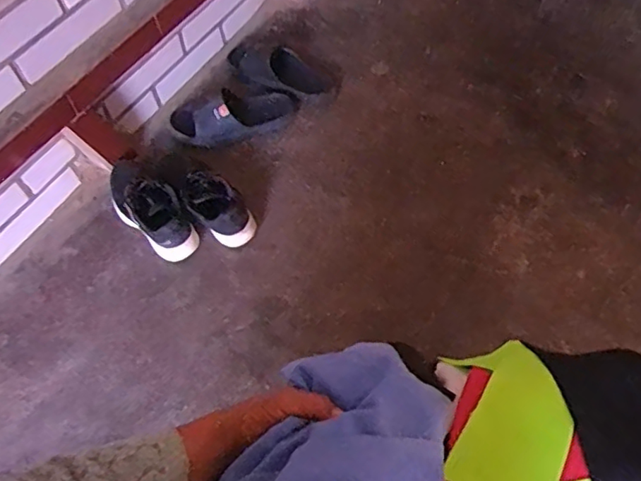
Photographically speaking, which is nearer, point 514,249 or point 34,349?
point 34,349

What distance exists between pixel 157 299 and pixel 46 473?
2.135ft

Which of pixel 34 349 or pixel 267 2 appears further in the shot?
pixel 267 2

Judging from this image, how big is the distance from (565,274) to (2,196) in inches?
41.64

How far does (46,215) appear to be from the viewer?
44.48 inches

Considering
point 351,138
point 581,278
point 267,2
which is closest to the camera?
point 581,278

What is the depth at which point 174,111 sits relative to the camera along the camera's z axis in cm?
127.8

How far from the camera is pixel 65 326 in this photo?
102.8 centimetres

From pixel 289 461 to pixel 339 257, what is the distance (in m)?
0.683

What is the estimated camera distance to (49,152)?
1049 millimetres

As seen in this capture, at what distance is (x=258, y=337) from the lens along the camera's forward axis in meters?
1.029

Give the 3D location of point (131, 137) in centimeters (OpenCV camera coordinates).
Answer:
(-42.6, -23.3, 125.7)

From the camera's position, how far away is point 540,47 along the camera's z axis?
1438 mm

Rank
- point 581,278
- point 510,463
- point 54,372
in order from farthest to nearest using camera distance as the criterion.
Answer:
point 581,278, point 54,372, point 510,463

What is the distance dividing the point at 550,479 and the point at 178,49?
108.6 cm

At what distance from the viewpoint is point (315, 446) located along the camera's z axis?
1.481ft

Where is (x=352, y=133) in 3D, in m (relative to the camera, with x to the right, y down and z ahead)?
(0.070, -0.233, 1.226)

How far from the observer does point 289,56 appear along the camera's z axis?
4.152 feet

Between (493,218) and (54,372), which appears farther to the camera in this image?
(493,218)

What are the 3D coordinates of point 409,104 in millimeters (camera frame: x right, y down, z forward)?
(203, -308, 1281)

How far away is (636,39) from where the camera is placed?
4.403 feet

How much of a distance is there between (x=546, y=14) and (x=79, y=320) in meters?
1.285

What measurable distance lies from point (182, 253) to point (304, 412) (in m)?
0.653
